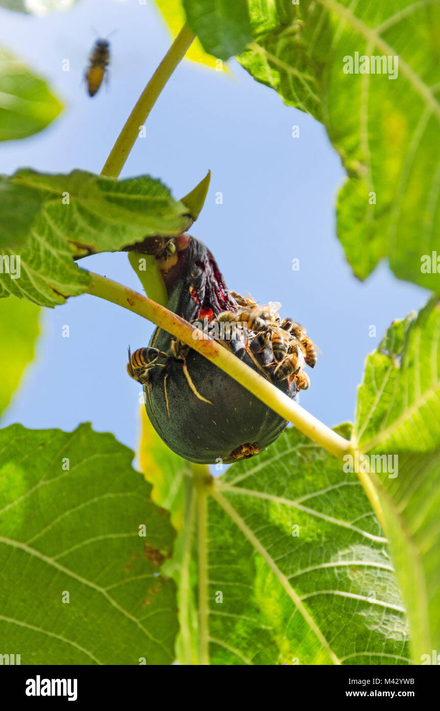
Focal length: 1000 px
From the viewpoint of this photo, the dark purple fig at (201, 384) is 0.254 metres away.
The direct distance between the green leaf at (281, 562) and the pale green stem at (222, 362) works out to 0.107 metres.
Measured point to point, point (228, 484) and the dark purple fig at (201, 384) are 0.088 metres apart.
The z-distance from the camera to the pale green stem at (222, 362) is 0.245 metres.
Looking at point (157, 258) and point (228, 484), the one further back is point (228, 484).
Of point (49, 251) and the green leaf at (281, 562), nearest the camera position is point (49, 251).
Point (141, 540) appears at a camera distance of 0.310 metres.
